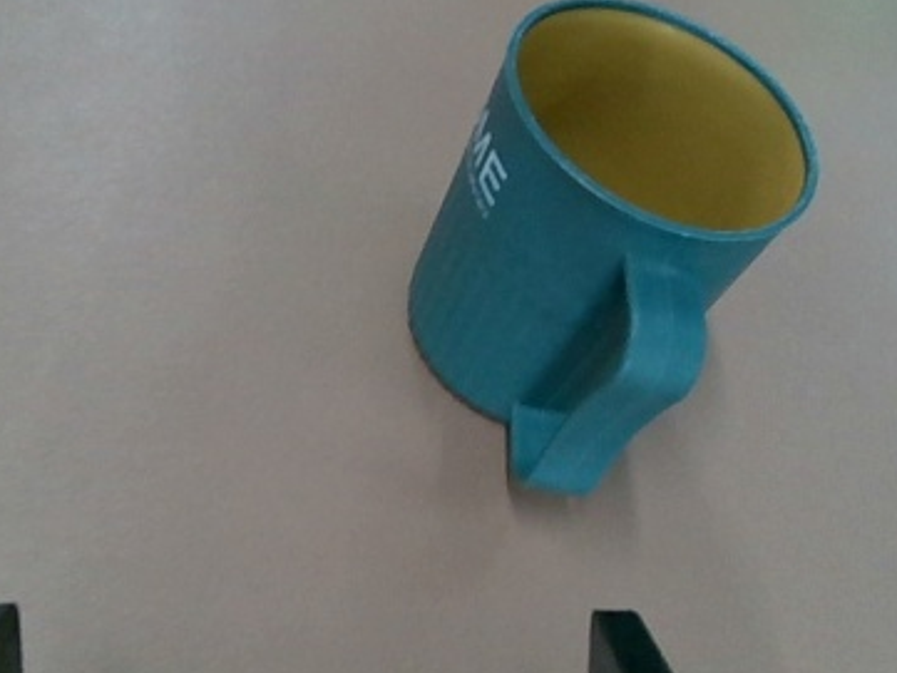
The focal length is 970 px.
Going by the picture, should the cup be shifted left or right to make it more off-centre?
Right

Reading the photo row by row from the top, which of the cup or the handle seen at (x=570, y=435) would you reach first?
The cup

